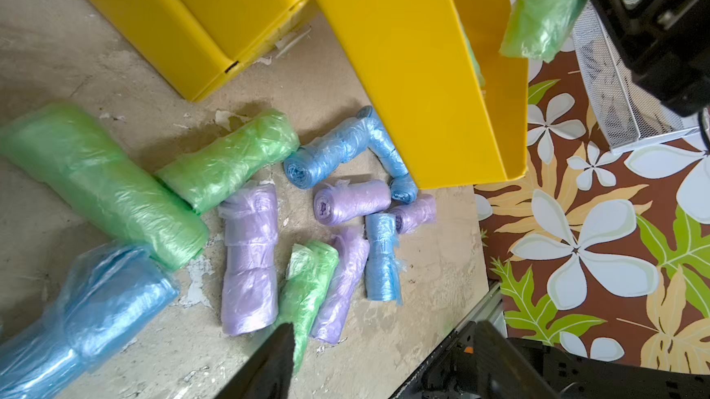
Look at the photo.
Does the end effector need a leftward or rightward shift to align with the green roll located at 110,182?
Compared with the jaws, the green roll located at 110,182 is off to the left.
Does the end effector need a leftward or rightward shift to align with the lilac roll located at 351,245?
Compared with the jaws, the lilac roll located at 351,245 is off to the left.
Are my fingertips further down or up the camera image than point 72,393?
In the camera image, the fingertips appear further up.
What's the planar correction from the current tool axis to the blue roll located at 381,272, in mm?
The sideways and vertical offset from the gripper's axis to the blue roll located at 381,272 is 8 millimeters left and 149 millimeters down.
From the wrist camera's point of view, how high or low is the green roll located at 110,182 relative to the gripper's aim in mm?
In the gripper's frame, the green roll located at 110,182 sits relative to its pointing line, up or down, at 19 millimeters up.
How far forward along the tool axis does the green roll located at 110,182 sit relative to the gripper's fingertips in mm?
The forward distance from the fingertips along the approach axis to the green roll located at 110,182 is 75 millimeters.
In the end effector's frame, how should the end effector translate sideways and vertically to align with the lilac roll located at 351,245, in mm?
To center the lilac roll located at 351,245 on the tool axis, the gripper moves 39 millimeters left and 98 millimeters down.
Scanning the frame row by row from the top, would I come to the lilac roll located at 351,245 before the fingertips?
Yes.
